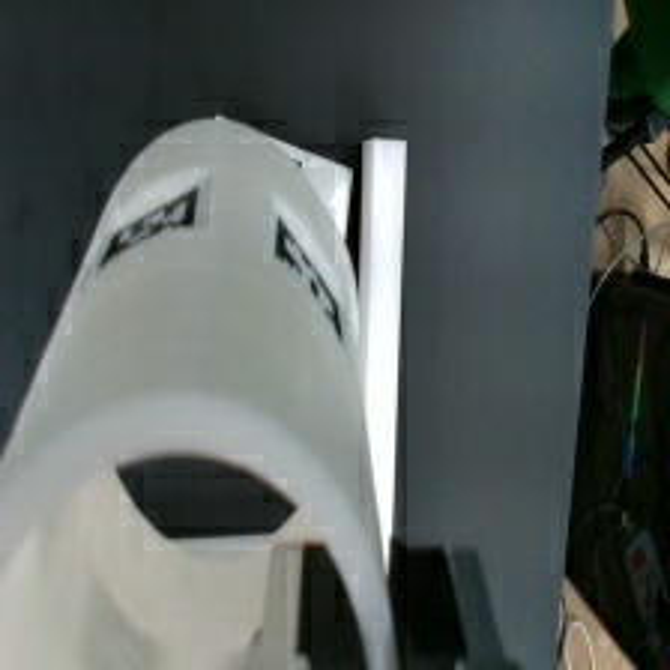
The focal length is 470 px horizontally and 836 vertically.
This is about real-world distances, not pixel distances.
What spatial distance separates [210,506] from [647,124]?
795 mm

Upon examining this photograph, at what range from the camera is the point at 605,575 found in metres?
1.192

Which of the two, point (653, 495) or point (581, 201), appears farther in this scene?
point (653, 495)

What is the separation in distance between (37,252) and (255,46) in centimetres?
14.7

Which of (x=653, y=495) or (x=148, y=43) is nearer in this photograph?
(x=148, y=43)

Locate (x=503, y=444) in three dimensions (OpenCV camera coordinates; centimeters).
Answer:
(12.0, 4.7, 34.6)

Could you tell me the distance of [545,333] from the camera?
343 millimetres

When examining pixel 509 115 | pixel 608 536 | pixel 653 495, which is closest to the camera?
pixel 509 115

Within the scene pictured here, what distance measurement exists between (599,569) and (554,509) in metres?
1.019

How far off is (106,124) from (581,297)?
12.83 inches

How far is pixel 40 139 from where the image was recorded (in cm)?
27.6

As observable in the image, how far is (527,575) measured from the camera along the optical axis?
1.184ft

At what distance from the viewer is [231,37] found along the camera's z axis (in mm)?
288

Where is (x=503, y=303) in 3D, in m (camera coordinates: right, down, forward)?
(0.116, -0.010, 0.335)

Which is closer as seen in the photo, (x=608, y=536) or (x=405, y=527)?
(x=405, y=527)

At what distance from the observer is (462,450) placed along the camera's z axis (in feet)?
1.118

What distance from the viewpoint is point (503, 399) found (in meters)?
0.343

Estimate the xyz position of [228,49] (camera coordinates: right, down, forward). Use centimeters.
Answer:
(-6.8, -9.6, 28.9)

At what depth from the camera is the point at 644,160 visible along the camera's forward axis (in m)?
1.120

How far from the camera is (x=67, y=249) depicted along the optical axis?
0.931 feet

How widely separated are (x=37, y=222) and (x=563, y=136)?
0.341 meters

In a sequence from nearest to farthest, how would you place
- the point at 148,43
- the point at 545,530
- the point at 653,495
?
the point at 148,43 → the point at 545,530 → the point at 653,495

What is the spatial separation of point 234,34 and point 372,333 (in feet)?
0.435
